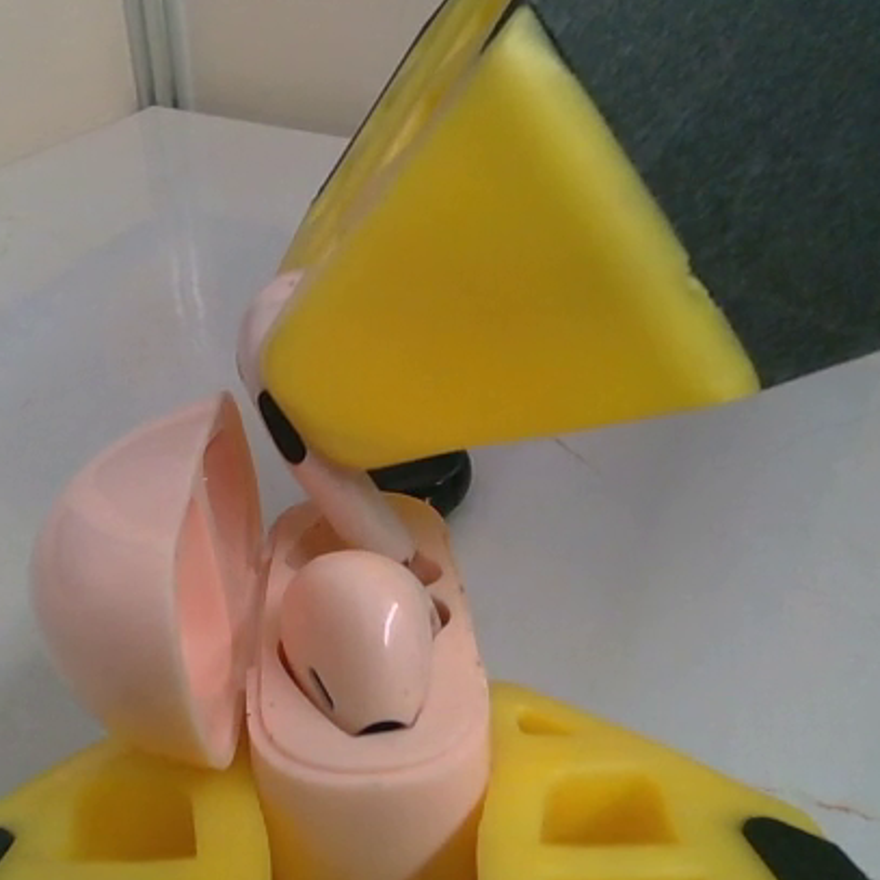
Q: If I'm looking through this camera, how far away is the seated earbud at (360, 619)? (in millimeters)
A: From the viewpoint of this photo, the seated earbud at (360, 619) is 67 millimeters away.
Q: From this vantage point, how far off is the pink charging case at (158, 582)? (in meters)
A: The pink charging case at (158, 582) lies at roughly 0.06 meters from the camera.
